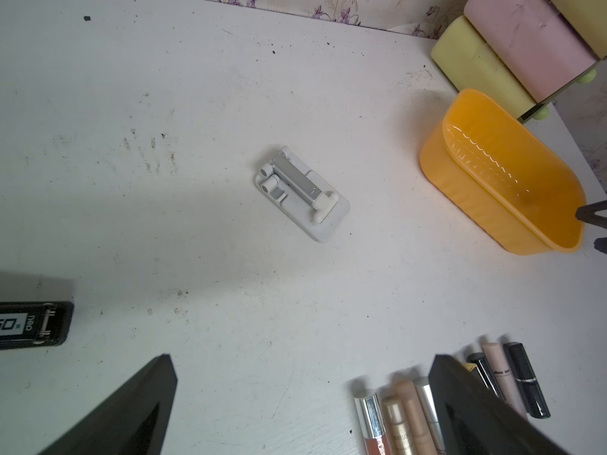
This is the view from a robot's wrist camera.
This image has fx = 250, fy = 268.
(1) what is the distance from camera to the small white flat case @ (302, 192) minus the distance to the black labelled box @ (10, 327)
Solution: 11.0 centimetres more distance.
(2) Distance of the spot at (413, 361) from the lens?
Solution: It's about 28.5 centimetres away.
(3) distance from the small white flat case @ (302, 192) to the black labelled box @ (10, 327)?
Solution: Straight line: 24.9 centimetres.
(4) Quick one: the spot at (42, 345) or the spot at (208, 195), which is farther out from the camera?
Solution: the spot at (208, 195)
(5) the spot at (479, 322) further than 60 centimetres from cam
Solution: no
